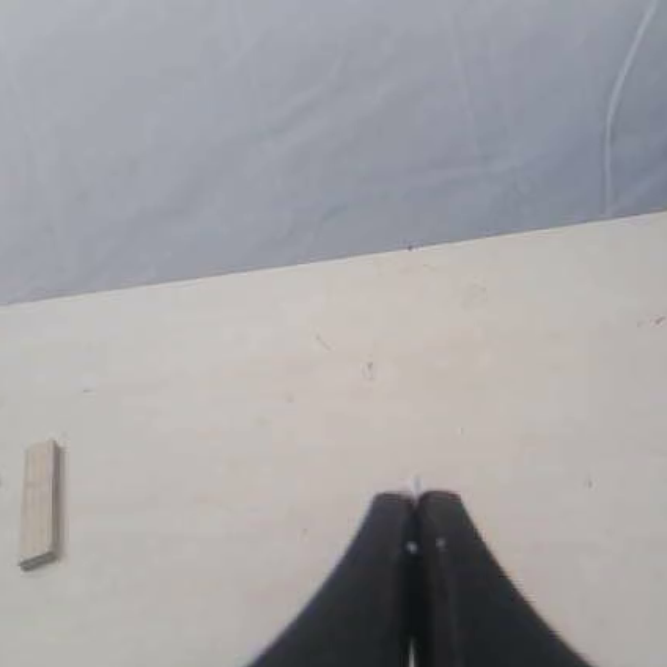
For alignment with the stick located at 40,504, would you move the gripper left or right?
left

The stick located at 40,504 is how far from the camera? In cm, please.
46cm

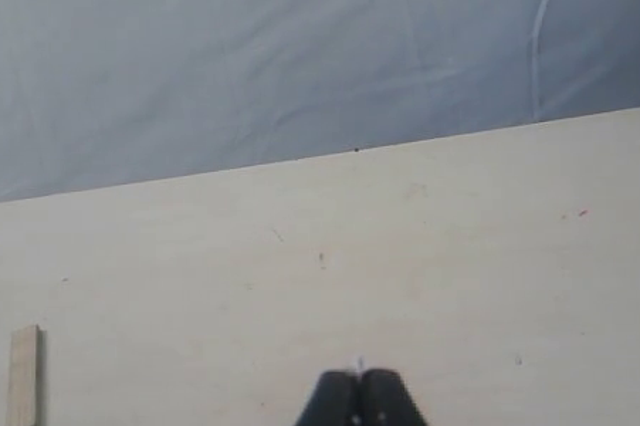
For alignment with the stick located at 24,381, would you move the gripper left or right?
left

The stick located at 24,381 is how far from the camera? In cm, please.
46cm

